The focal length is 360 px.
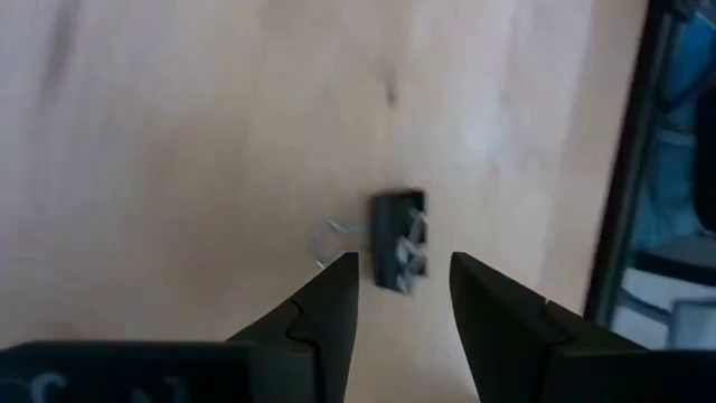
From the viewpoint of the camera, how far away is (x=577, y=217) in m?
0.196

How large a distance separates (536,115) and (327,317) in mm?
145

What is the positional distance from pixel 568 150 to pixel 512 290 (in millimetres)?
136

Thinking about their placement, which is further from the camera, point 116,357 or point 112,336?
point 112,336

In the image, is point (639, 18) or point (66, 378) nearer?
point (66, 378)

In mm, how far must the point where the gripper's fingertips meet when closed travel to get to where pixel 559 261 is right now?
134

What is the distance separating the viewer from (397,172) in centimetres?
14.5

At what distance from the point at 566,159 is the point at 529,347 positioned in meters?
0.153

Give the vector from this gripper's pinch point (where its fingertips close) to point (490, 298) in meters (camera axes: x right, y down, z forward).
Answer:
(0.016, 0.000, -0.036)

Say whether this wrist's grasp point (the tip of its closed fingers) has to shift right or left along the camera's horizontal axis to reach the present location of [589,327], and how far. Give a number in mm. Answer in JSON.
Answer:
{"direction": "right", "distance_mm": 29}

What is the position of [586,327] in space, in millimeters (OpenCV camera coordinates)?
(39, 21, 62)

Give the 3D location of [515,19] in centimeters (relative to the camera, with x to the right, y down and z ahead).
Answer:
(6.5, -7.8, 15.1)

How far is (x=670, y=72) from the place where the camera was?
19.8 cm

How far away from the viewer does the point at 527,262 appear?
188 millimetres

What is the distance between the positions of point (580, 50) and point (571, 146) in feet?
0.149

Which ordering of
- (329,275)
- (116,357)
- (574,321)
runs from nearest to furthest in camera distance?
1. (116,357)
2. (574,321)
3. (329,275)

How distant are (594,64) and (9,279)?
9.52 inches

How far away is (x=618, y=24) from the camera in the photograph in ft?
0.603

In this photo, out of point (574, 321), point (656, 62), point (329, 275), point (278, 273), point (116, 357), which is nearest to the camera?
point (116, 357)

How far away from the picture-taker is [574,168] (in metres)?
0.187

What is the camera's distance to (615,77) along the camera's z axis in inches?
7.51

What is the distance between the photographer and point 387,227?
0.437ft

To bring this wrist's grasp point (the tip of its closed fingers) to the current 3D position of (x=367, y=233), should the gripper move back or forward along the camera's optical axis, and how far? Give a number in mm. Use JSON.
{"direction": "forward", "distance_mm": 32}

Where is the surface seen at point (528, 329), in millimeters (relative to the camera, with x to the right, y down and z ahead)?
(28, 21, 61)

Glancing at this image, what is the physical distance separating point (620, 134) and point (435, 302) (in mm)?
143

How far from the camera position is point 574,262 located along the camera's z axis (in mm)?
204

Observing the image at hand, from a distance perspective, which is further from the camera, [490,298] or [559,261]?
[559,261]
